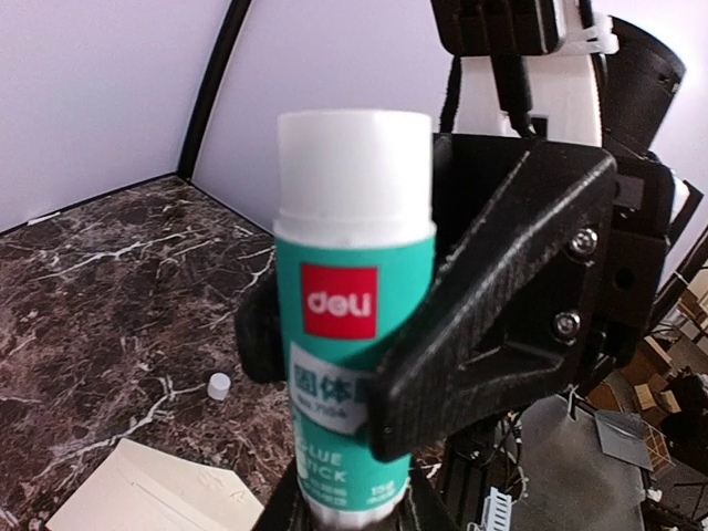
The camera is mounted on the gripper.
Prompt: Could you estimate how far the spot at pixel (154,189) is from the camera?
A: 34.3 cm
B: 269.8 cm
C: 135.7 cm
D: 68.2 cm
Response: D

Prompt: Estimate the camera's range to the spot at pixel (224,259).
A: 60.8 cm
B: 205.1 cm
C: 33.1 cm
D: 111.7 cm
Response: A

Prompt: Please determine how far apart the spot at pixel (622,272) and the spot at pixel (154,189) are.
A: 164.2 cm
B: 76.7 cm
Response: B

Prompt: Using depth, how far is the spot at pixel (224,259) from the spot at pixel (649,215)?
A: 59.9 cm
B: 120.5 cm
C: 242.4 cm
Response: A

